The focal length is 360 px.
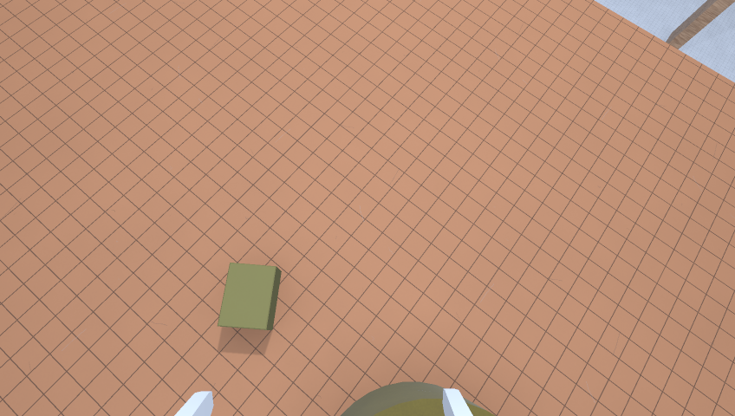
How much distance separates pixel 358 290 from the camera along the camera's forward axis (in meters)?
0.196

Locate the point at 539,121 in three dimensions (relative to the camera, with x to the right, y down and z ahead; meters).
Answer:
(0.112, -0.056, 0.237)

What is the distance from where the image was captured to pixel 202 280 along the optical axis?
0.193 metres

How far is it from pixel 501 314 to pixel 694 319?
109 millimetres

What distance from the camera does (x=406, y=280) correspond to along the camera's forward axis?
0.199 meters

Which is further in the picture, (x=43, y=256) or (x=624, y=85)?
(x=624, y=85)

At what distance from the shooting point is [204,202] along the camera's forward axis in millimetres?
207

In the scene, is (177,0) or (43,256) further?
(177,0)

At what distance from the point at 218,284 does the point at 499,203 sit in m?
0.165

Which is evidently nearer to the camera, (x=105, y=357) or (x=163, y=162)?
(x=105, y=357)

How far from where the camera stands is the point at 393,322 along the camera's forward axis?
19.2 centimetres

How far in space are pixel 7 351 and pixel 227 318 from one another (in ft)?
0.363

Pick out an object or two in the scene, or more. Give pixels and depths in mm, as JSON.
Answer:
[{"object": "block", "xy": [250, 296], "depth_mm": 175}]

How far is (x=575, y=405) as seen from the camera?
0.184 meters

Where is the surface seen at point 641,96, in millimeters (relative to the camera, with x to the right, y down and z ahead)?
(187, -76, 248)

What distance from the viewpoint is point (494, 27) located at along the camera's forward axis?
0.260 m

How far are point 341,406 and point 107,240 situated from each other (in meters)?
0.152

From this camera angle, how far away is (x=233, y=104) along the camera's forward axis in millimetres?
228
